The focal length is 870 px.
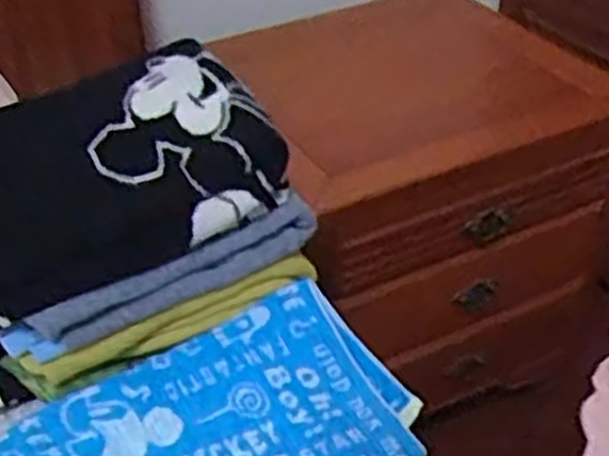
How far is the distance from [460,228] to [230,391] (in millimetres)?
525

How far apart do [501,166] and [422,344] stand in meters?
0.299

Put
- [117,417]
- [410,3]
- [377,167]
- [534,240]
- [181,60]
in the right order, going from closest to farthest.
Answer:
[117,417] < [181,60] < [377,167] < [534,240] < [410,3]

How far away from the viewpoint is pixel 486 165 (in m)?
1.128

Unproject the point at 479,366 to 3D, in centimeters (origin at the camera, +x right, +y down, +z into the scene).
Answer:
(27.2, 21.7, 136.5)

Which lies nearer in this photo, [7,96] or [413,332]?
[7,96]

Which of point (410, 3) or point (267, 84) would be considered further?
point (410, 3)

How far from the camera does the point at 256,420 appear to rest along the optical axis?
2.354 feet

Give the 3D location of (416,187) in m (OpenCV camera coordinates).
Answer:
(0.138, -0.050, 1.084)

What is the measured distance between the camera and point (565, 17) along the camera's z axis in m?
1.660

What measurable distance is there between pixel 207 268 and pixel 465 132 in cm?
49.2

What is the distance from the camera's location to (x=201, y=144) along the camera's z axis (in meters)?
0.751

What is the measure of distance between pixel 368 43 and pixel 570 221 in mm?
501

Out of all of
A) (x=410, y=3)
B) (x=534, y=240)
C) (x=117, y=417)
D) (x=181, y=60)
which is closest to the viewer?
(x=117, y=417)

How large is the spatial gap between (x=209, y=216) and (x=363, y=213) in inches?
13.68

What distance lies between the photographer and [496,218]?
119.4cm

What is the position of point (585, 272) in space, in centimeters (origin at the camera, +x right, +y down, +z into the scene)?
(42.7, 6.8, 134.6)

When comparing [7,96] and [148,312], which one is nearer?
[148,312]

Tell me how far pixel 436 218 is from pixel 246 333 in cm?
42.6

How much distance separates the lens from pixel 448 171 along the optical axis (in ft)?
3.609

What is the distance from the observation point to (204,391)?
29.29 inches

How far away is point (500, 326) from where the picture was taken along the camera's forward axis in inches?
52.58

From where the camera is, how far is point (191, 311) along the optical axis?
784 mm
